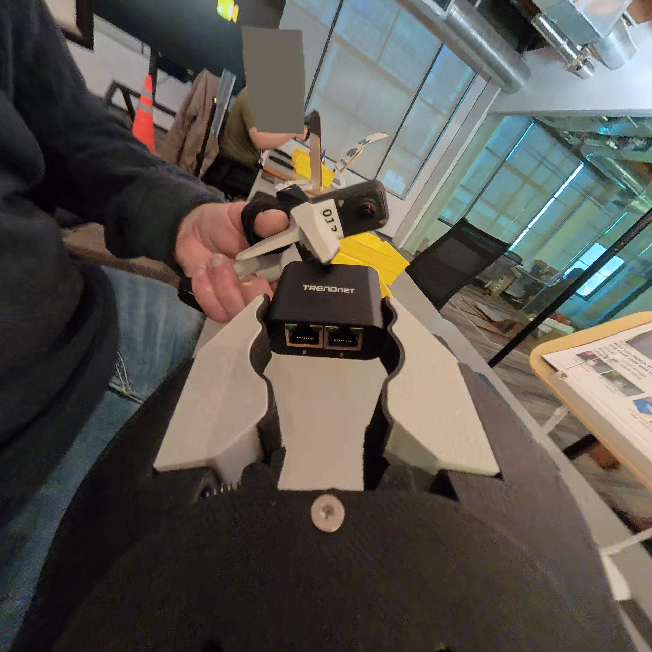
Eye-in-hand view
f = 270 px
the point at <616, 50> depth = 104.3in
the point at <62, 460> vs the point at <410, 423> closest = The point at <410, 423>
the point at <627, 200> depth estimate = 188.3in
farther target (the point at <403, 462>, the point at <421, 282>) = The point at <421, 282>
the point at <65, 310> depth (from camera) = 8.9in
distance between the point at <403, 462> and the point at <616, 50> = 183.6in
